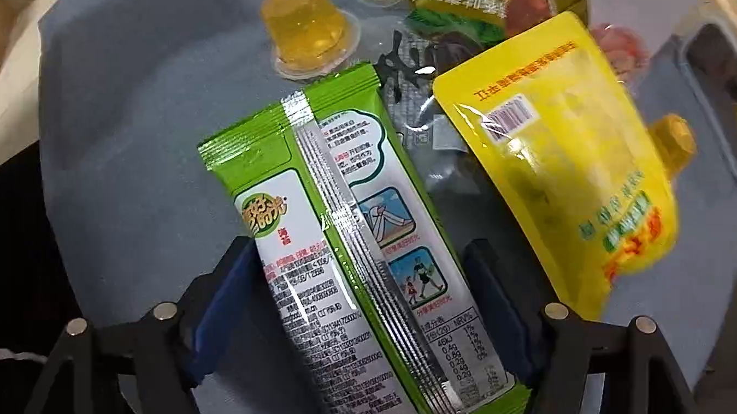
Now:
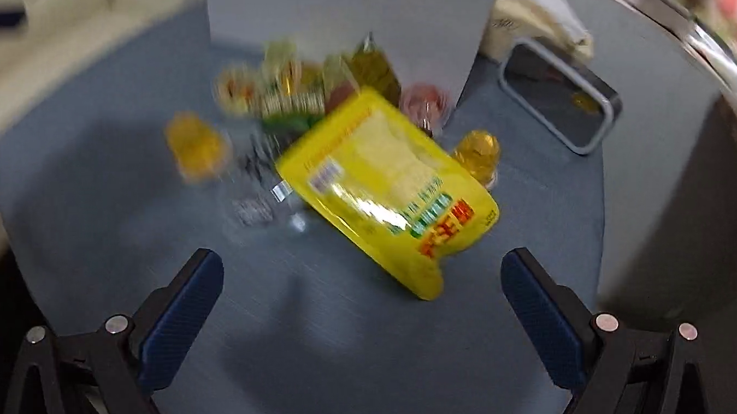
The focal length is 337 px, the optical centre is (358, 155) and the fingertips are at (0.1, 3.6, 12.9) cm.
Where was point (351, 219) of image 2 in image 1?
[531, 196]
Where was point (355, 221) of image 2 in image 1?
[536, 200]
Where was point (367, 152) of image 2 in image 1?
[567, 103]
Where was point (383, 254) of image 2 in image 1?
[556, 260]
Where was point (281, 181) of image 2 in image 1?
[431, 103]
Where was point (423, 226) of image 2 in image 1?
[619, 235]
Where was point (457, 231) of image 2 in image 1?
[642, 251]
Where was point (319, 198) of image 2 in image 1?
[490, 149]
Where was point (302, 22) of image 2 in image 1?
out of view
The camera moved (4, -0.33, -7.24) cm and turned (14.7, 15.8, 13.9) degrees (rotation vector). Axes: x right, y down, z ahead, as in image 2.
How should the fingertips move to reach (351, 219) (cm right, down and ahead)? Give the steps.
In image 1: (531, 196)
Lens distortion: too large to triangulate
Depth by eye: about 18.7 cm
Right of the camera = (x - centre x) * depth / focal length = (351 - 358) * 18.7 / 337 = -0.4 cm
Down from the camera = (y - centre y) * depth / focal length = (219 - 155) * 18.7 / 337 = 3.6 cm
Offset = (right, down, depth) - fingertips = (-0.4, 3.6, 18.7) - (0.1, 3.6, 12.9) = (-0.5, 0.0, 5.8) cm
Is that point where the fingertips would close? no
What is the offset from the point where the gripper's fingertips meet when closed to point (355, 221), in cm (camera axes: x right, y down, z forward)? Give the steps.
In image 1: (536, 200)
Lens distortion: too large to triangulate
Depth by eye: about 18.7 cm
Right of the camera = (x - centre x) * depth / focal length = (355 - 358) * 18.7 / 337 = -0.2 cm
Down from the camera = (y - centre y) * depth / focal length = (221 - 155) * 18.7 / 337 = 3.7 cm
Offset = (right, down, depth) - fingertips = (-0.2, 3.7, 18.7) - (0.1, 3.6, 12.9) = (-0.3, 0.1, 5.8) cm
Is that point where the fingertips would close? no
